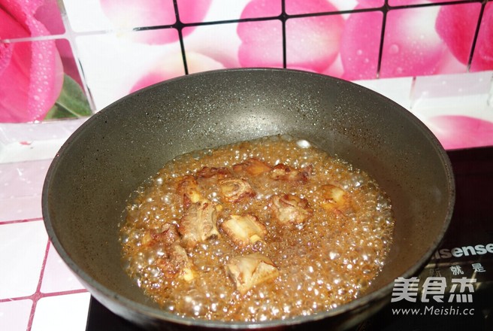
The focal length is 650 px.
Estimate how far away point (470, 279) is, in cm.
58.6
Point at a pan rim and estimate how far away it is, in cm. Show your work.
Position in the image: (219, 323)
Edge pixels: (47, 230), (450, 212)
Apparent span = √((450 - 47)² + (230 - 212)²) = 403 px
Actual span ≈ 28.5 cm
Depth = focal length × actual span / apparent span = 650 × 28.5 / 403 = 46.0 cm
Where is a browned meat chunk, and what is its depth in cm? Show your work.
Position in the image: (250, 271)
Edge pixels: (228, 274), (276, 268)
Apparent span = √((276 - 228)² + (274 - 268)²) = 48 px
Actual span ≈ 4.1 cm
Depth = focal length × actual span / apparent span = 650 × 4.1 / 48 = 55.5 cm
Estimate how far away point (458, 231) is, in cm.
63.0
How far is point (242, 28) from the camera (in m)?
0.705
